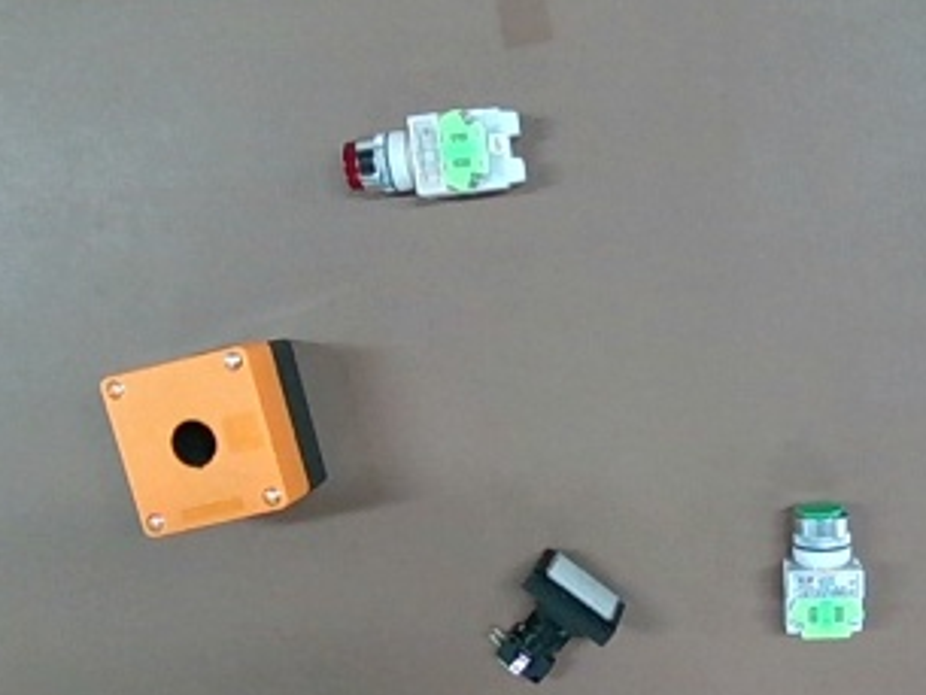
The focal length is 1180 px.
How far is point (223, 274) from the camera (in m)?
0.584
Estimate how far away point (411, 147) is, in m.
0.542
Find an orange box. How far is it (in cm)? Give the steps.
Position in the image: (217, 429)
Edges: (194, 357), (234, 516)
Span in the image = √((234 − 194)² + (516 − 357)²) = 164 px
Real span ≈ 7.4 cm
Depth = focal length × real span ÷ span in the image = 1180 × 7.4 ÷ 164 = 53.2 cm
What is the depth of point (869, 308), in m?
0.571
